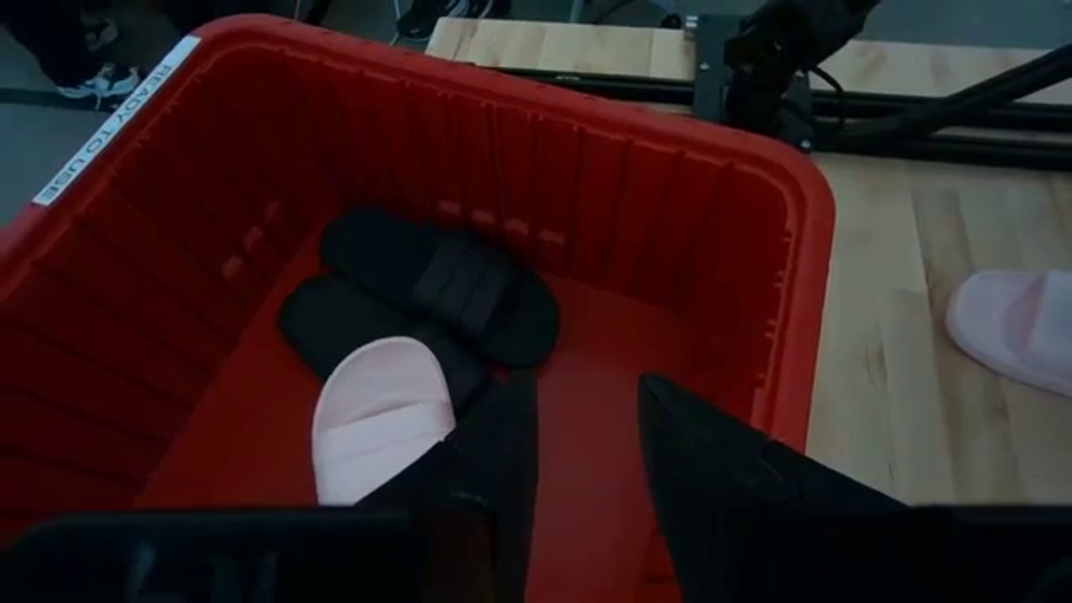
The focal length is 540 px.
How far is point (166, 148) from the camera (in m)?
0.364
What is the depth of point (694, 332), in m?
0.475
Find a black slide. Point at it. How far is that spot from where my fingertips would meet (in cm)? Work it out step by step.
Where the fingertips would meet: pixel (590, 400), depth ≈ 11.0 cm
Black slide: pixel (419, 265), depth ≈ 47.1 cm
Ahead = object depth − fingertip depth = 47.1 − 11.0 = 36.1 cm
Right of the fingertips ≈ -11.5 cm
Down from the fingertips ≈ -5.4 cm
Total distance = √(ahead² + right² + down²) = √(36.1² + (-11.5)² + (-5.4)²) = 38.3 cm
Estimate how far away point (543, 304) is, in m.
0.474
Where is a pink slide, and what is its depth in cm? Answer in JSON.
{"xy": [1010, 307], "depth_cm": 48.6}
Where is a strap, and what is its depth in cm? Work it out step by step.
Pixel: (463, 283)
Edges: (443, 320), (484, 247)
Span in pixels = √((484 − 443)² + (320 − 247)²) = 84 px
Physical span ≈ 7.4 cm
Depth = focal length × physical span ÷ span in pixels = 540 × 7.4 ÷ 84 = 47.6 cm
